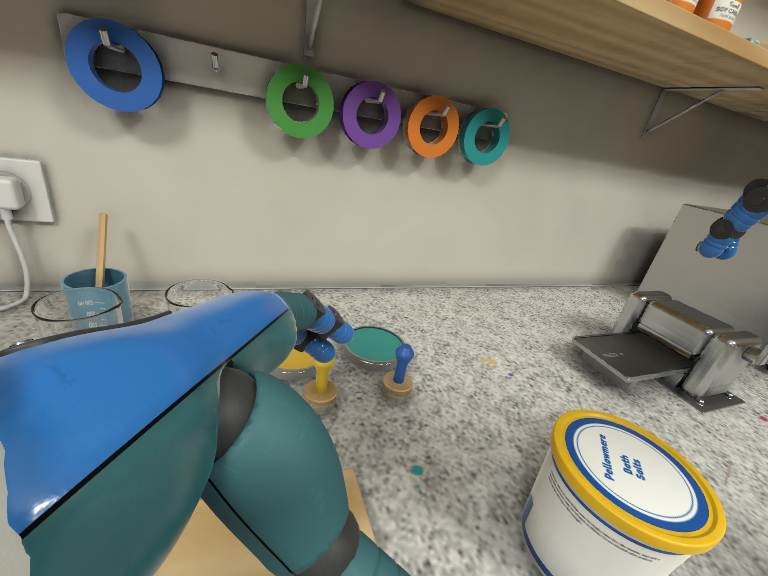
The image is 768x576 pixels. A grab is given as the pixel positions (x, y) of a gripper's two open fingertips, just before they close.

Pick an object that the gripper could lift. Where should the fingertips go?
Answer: [[384, 363], [419, 372]]

